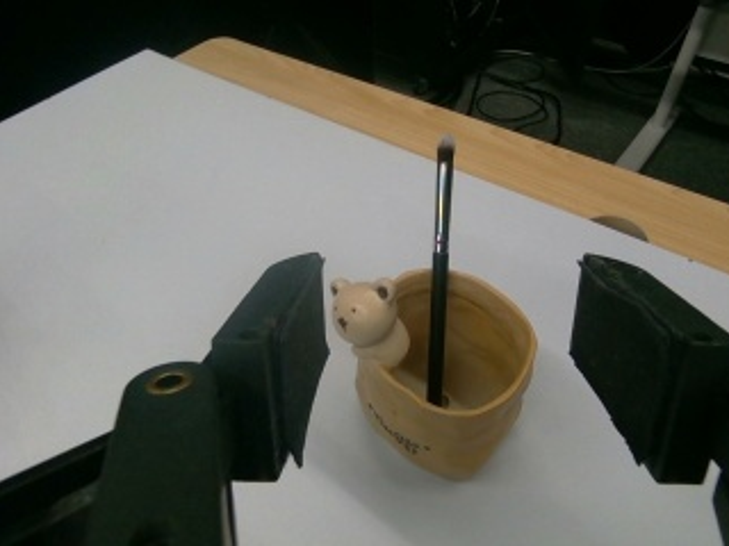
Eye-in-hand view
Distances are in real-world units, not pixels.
The estimated distance from point (176, 315) to point (356, 139) is 21 cm.
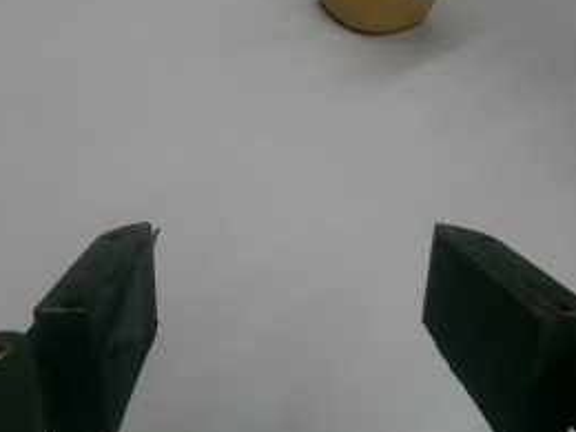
The estimated distance from point (472, 116) to point (286, 235) is 16 cm.
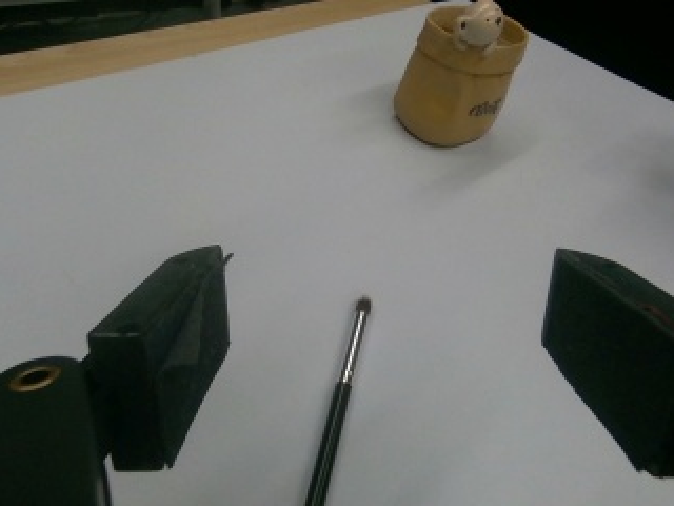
The estimated distance from point (536, 475) to point (424, 332) is 8 cm.
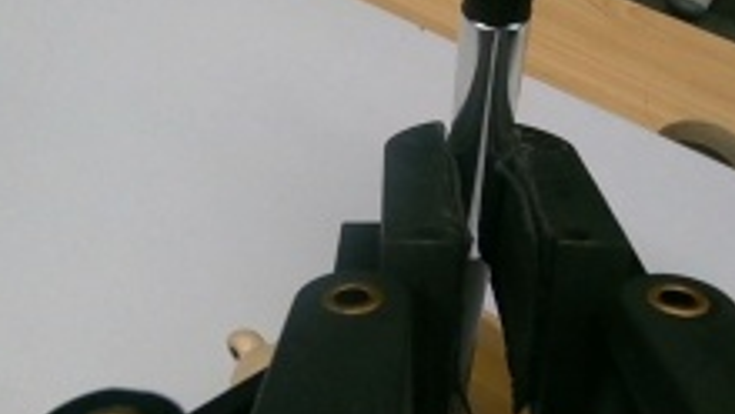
The estimated distance from point (699, 8) to point (706, 335) is 141 cm.
